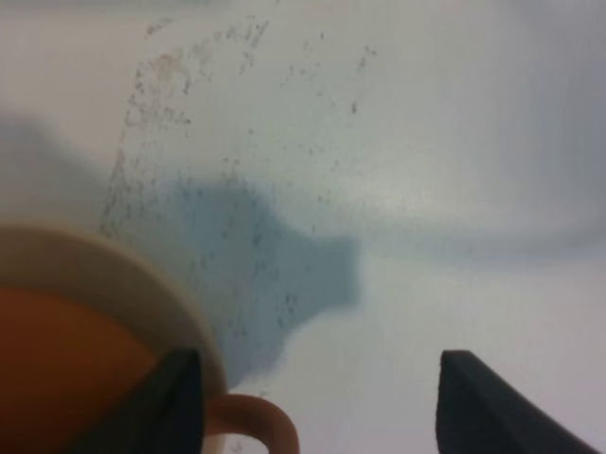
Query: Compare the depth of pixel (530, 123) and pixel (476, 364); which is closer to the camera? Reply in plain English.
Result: Pixel (476, 364).
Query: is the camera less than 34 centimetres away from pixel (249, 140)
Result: yes
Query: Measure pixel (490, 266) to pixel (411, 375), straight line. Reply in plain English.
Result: It comes to 3.9 centimetres.
